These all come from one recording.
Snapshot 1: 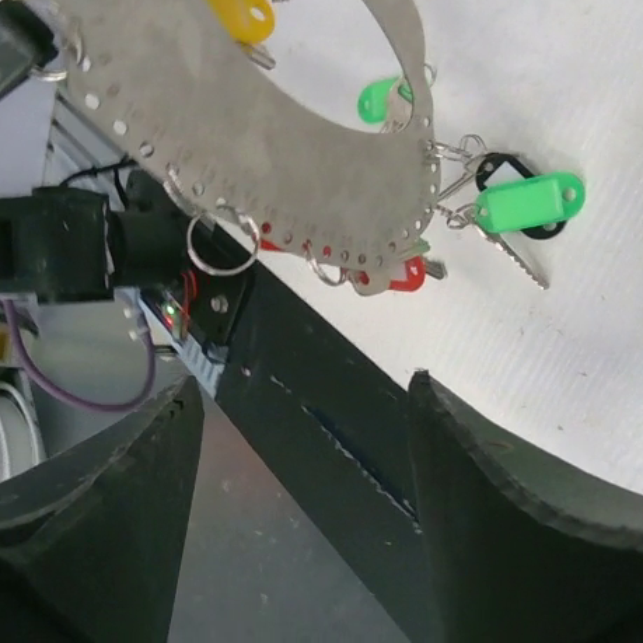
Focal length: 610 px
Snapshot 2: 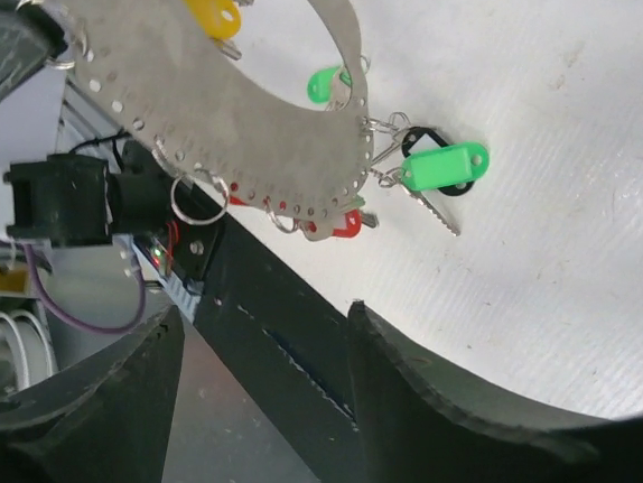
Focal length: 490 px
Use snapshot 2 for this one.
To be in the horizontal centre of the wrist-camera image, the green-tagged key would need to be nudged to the left.
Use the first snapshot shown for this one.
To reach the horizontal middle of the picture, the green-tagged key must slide left.
